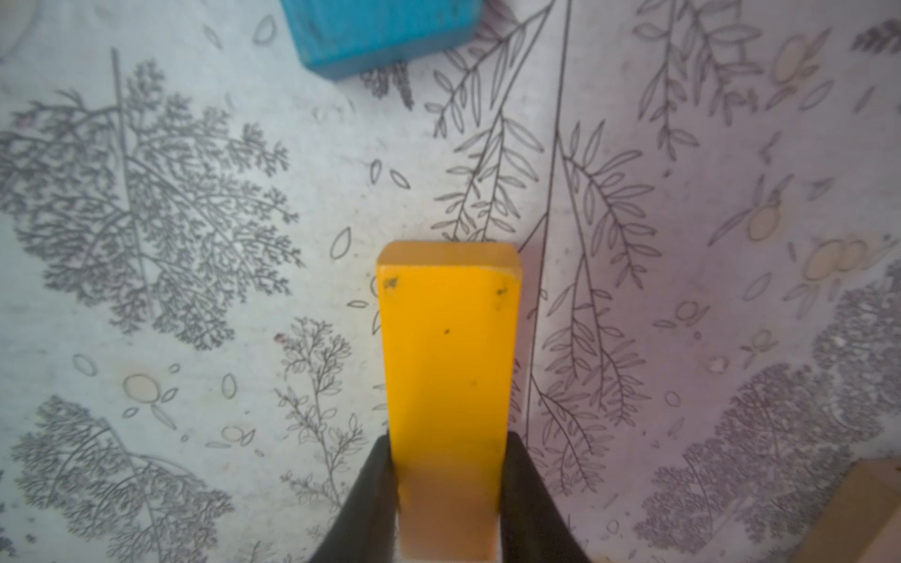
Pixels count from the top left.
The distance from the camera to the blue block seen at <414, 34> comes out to five centimetres.
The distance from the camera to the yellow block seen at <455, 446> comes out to eight centimetres.
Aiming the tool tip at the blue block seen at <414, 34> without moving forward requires one centimetre to the left and ten centimetres up.
